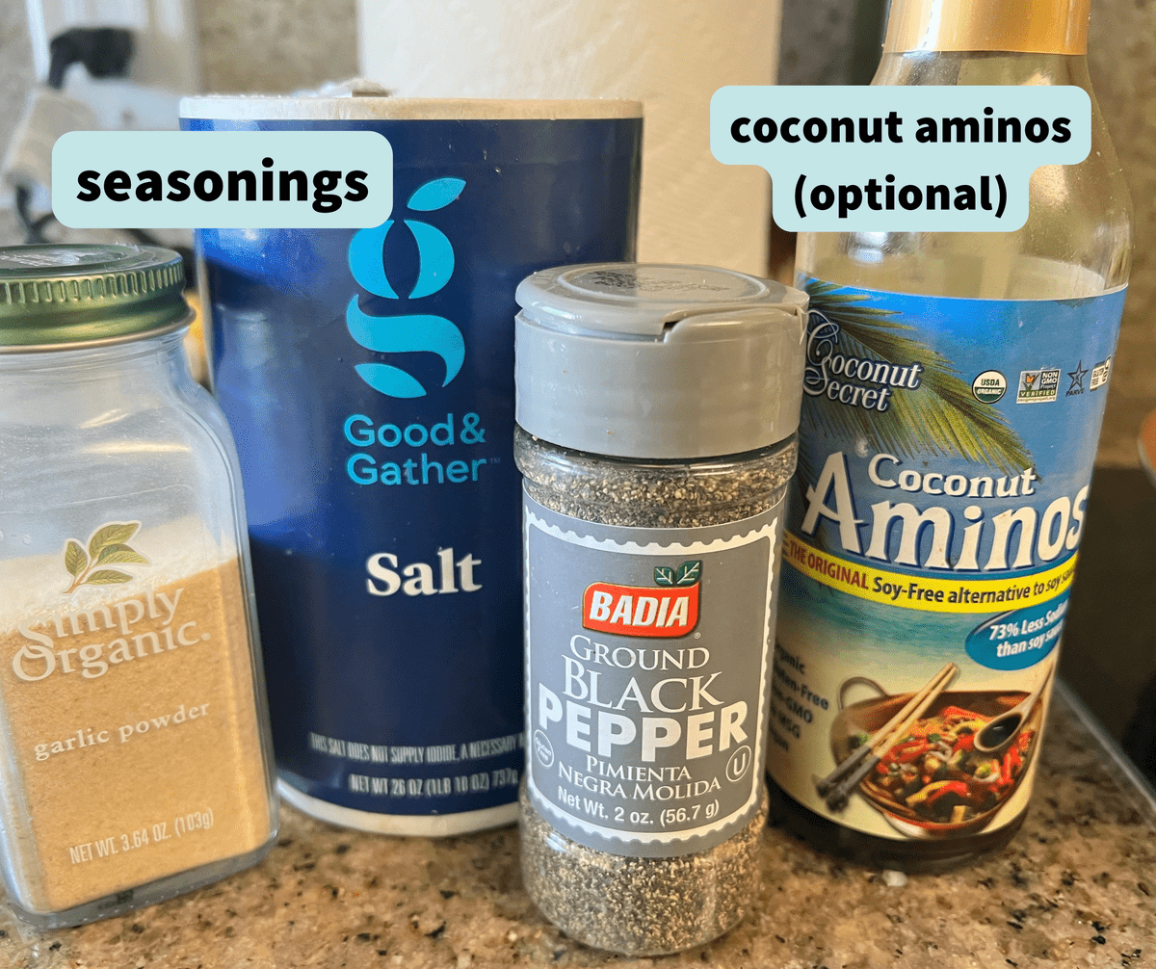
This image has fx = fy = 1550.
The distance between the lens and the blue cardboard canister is 10.6 inches.
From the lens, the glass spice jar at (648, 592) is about 9.7 inches away.
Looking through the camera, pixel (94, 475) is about 10.2 inches away.
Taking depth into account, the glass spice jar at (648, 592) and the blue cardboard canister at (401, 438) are 2.1 inches apart.
